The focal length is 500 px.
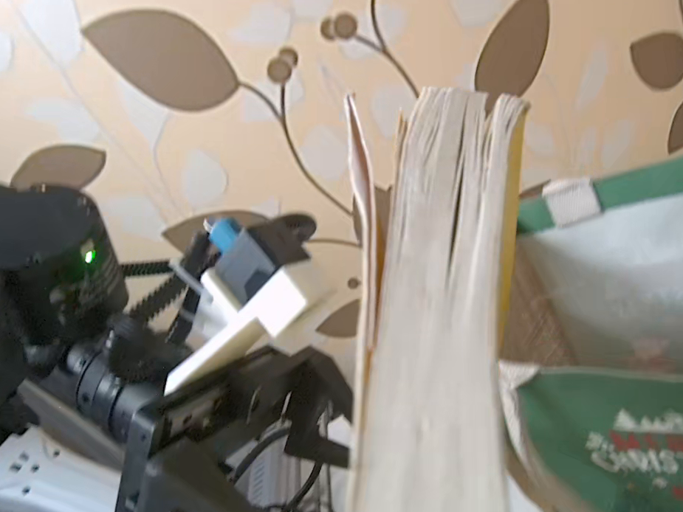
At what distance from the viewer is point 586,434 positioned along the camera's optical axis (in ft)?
1.03

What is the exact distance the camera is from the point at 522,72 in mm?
640

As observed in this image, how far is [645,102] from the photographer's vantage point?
660mm

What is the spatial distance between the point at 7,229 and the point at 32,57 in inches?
16.64

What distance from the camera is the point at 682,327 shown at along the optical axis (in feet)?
1.30

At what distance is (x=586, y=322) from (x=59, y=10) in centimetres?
62.4

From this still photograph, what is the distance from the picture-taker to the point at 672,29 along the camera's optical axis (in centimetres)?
62.4

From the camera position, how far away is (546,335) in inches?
17.95

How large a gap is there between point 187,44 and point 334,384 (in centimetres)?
44.5

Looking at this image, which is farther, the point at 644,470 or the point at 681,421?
the point at 644,470

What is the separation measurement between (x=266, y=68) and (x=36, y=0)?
231 mm

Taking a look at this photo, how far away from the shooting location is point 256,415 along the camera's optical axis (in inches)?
12.09

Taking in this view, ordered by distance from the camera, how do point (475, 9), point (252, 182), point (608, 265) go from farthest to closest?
point (252, 182), point (475, 9), point (608, 265)

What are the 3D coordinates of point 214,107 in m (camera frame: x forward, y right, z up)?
(0.645, -0.144, 0.164)

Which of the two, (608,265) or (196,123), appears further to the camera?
(196,123)

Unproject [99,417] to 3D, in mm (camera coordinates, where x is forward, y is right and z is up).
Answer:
(286, -126, -82)

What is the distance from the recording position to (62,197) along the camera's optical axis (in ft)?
0.95

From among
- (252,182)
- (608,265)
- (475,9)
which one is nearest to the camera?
(608,265)

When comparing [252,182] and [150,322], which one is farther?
[252,182]

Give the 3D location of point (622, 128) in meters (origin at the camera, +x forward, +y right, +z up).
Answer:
(0.674, 0.408, 0.173)

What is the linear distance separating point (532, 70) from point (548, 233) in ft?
1.05

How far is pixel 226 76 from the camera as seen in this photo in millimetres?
631

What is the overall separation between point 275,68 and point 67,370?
431 millimetres
